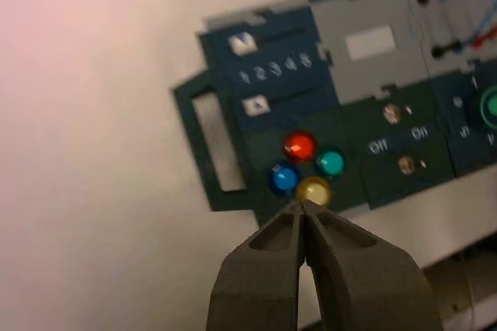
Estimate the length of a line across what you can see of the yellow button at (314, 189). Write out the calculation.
Real size ≈ 3.2 cm
Edges: (297, 186), (330, 193)
Size in the image = √((330 − 297)² + (193 − 186)²) = 34 px
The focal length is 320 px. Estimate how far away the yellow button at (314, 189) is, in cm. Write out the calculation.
Depth = focal length × real size / size in the image = 320 × 3.2 / 34 = 30.1 cm
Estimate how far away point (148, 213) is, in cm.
36.1
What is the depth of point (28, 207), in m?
0.342
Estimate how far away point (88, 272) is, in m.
0.354
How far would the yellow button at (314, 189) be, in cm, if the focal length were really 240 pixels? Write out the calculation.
Depth = focal length × real size / size in the image = 240 × 3.2 / 34 = 22.6 cm
